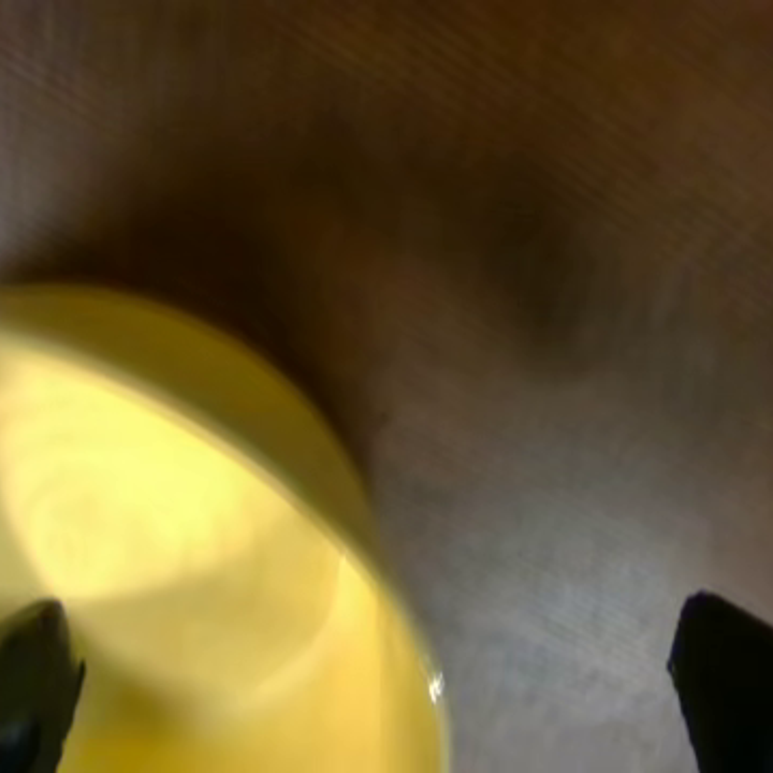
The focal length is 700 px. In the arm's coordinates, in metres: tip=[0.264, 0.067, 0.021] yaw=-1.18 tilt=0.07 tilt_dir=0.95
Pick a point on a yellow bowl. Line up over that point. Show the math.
Yellow bowl: pixel (9, 449)
Spot straight below the gripper: (383, 503)
Error right in the image ≈ -0.066 m
Error up in the image ≈ 0.010 m
Image right, in the arm's axes = (cos(yaw), sin(yaw)) = (cos(-1.18), sin(-1.18)) = (0.381, -0.925)
Image up, in the arm's axes = (-sin(yaw), cos(yaw)) = (0.925, 0.381)
Move = error right · image right + error up · image up = -0.066 · (0.381, -0.925) + 0.010 · (0.925, 0.381) = (-0.016, 0.065) m
Target = tip + move = (0.264, 0.067) + (-0.016, 0.065) = (0.248, 0.132) m
Distance to move = √((-0.016)² + 0.065²) = 0.067 m
Lined up before the move (within 0.02 m)? 0.067 ≥ 0.02, so no
